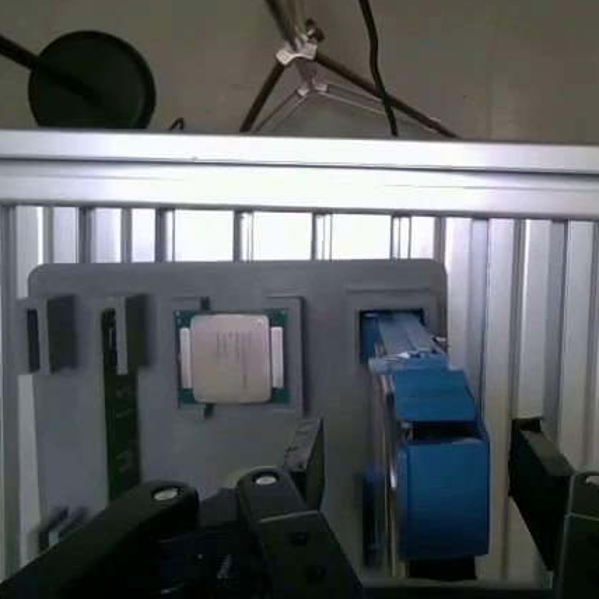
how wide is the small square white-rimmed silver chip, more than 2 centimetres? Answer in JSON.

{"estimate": true}

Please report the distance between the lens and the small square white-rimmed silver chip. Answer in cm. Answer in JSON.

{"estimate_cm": 25.8}

